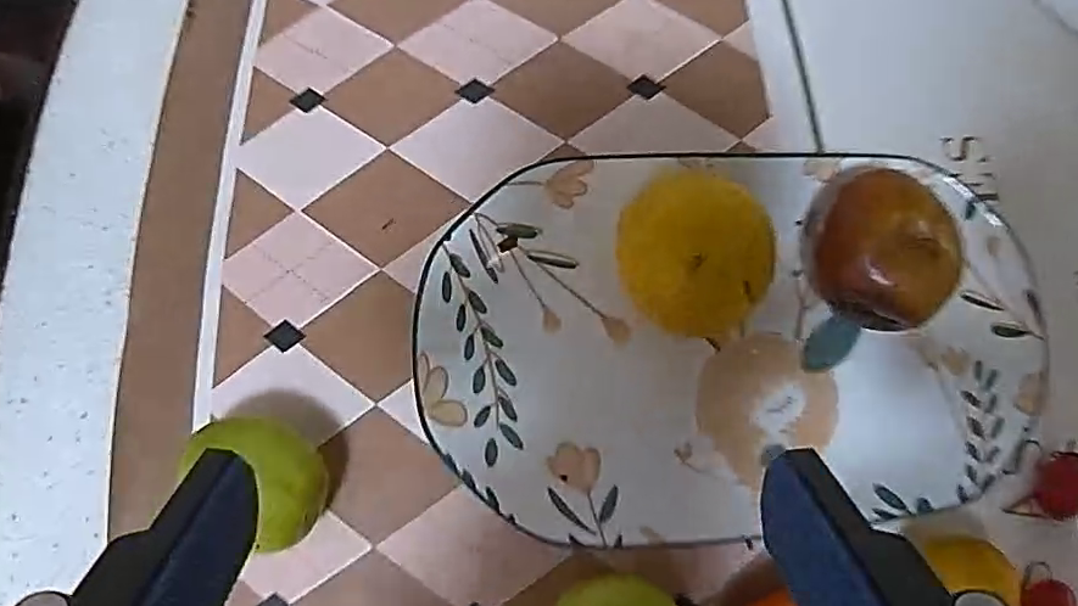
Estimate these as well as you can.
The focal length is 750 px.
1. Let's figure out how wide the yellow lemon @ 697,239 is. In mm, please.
59 millimeters
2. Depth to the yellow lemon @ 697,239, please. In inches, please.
10.2 inches
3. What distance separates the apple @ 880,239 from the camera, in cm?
25.6 centimeters
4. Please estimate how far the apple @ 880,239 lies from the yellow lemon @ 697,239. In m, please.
0.073 meters
